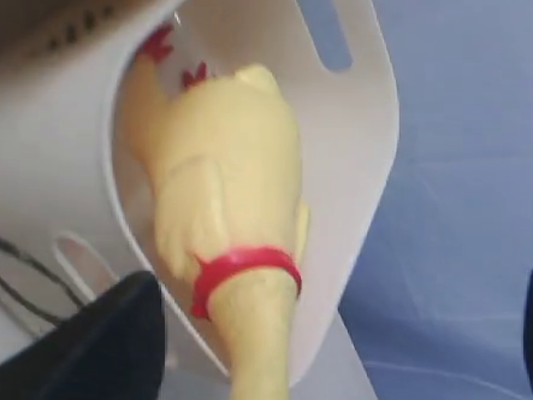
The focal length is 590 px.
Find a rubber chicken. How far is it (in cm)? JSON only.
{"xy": [215, 147], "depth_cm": 26.8}
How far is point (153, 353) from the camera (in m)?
0.11
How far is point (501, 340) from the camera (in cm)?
72.5
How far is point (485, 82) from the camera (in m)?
0.57
